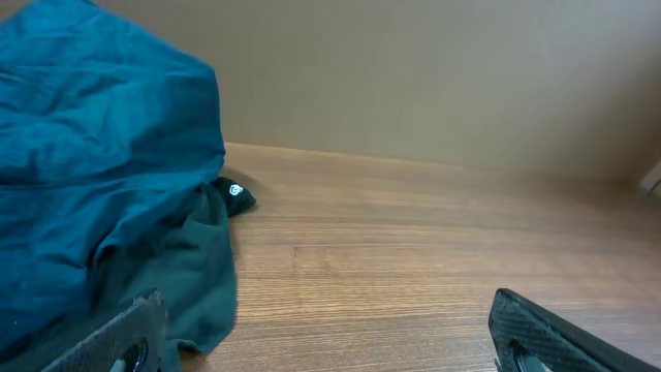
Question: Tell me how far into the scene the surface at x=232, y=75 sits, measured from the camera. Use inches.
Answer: About 21.7in.

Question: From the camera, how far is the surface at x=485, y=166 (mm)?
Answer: About 754mm.

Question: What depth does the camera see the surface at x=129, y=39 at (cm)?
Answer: It's about 34.0cm away.

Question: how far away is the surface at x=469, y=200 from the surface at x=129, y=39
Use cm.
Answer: My estimate is 54.3cm.

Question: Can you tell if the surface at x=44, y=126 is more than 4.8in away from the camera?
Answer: Yes.

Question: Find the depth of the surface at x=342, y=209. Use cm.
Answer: Its depth is about 48.4cm.

